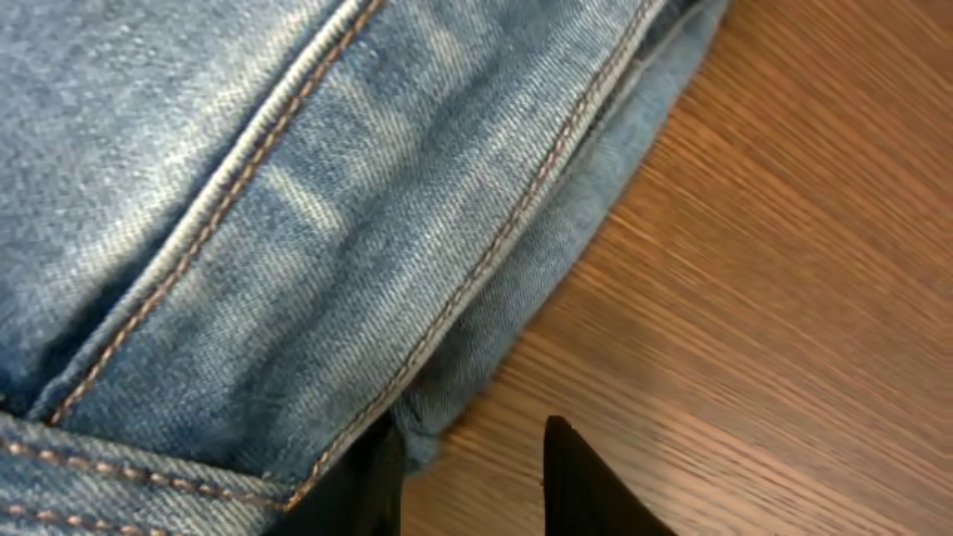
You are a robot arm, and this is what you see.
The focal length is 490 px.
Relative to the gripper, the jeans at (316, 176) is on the left.
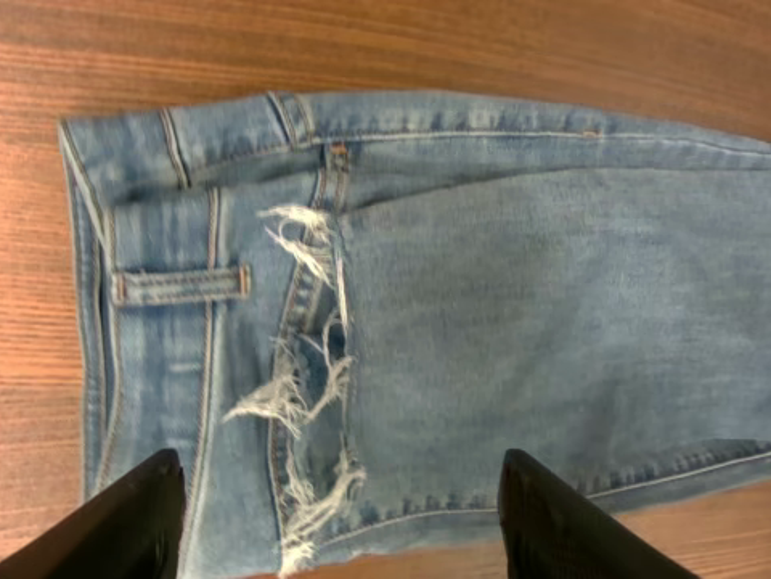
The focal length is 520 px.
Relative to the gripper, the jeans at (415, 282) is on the right.
